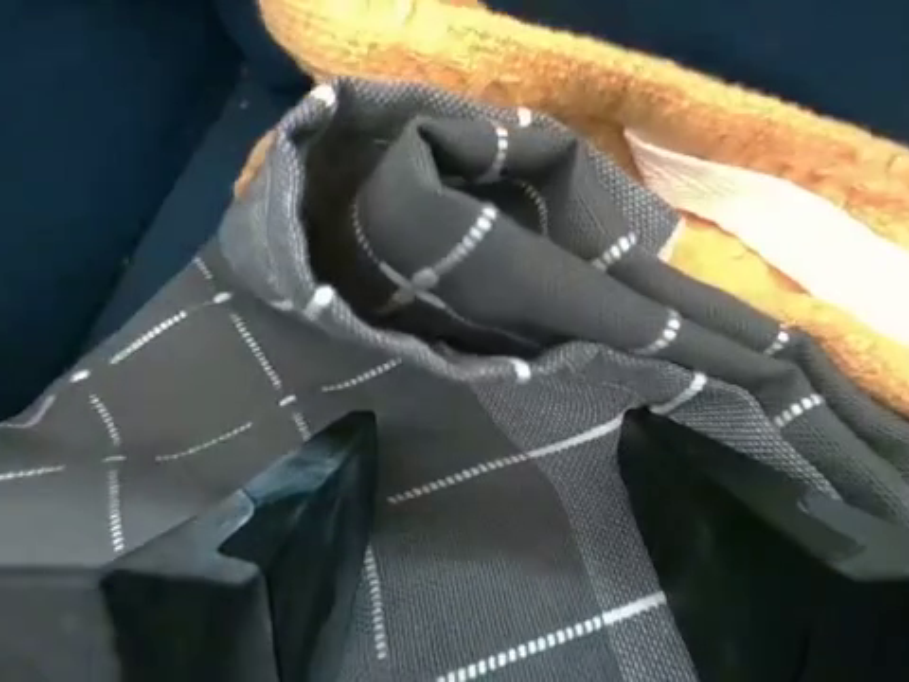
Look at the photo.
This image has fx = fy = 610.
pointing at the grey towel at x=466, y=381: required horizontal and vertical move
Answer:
left by 0.006 m, up by 0.009 m
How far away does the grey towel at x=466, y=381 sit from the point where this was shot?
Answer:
0.113 m
